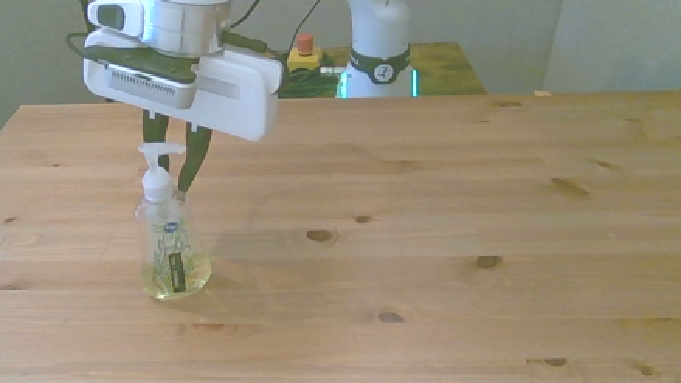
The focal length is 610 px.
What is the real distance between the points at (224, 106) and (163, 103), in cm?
6.5
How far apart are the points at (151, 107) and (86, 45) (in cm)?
8.5
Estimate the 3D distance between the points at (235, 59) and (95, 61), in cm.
14.9
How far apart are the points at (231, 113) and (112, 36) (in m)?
0.13
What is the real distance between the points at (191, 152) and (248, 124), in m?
0.08
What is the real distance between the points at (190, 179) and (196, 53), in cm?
14.8
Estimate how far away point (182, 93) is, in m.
0.58
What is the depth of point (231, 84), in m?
0.57
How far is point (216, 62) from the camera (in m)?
0.56
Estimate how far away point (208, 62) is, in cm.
56.1
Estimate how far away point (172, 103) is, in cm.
59.2
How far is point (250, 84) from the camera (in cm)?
55.6
